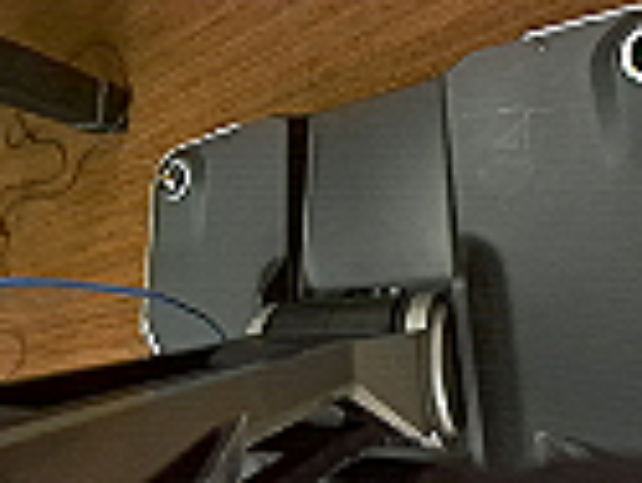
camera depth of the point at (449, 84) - 468 millimeters.
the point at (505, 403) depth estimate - 375 millimeters.
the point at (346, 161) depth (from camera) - 559 millimeters.
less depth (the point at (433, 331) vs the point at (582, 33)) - The point at (433, 331).
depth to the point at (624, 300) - 367 millimeters.
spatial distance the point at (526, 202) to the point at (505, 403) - 172 millimeters.
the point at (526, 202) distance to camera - 409 millimeters.
